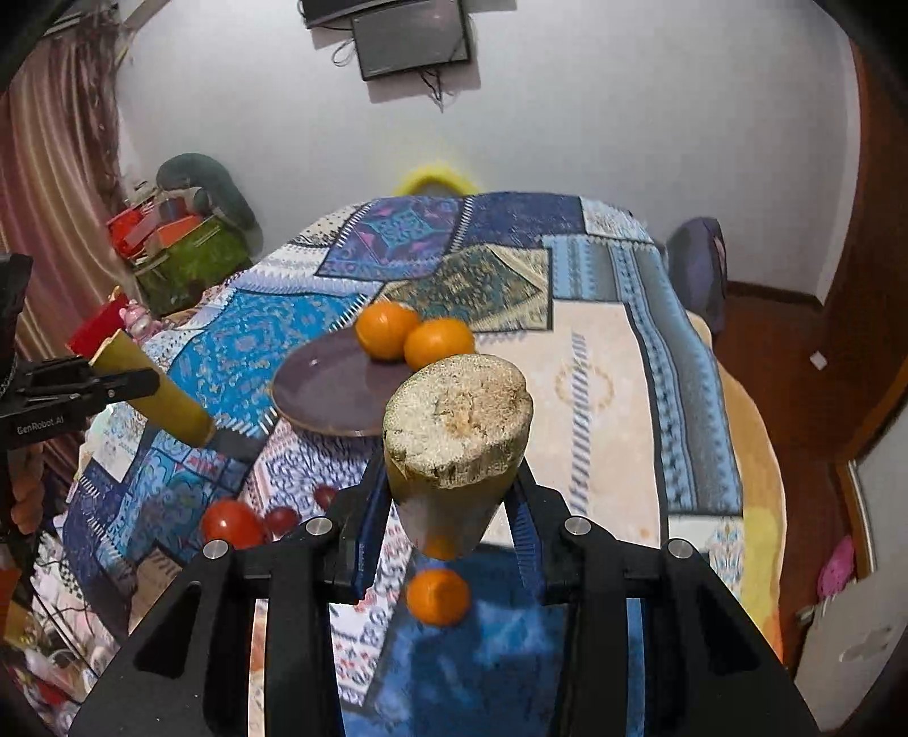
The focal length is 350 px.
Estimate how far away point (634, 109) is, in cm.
84.7
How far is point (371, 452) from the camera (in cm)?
27.3
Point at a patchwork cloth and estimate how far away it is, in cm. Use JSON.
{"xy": [629, 433], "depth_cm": 25.0}
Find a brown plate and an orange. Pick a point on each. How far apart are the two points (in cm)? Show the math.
Brown plate: pixel (329, 387), depth: about 32.8 cm
Orange: pixel (440, 339), depth: about 29.9 cm
Difference in the image plane: about 11.6 cm
Depth difference = 32.8 - 29.9 = 2.9 cm
Straight-line distance = sqrt(difference in the image plane^2 + depth difference^2) = sqrt(11.6^2 + 2.9^2) = 12.0 cm
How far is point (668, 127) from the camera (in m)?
0.847
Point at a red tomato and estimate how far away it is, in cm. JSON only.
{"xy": [231, 520], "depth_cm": 20.1}
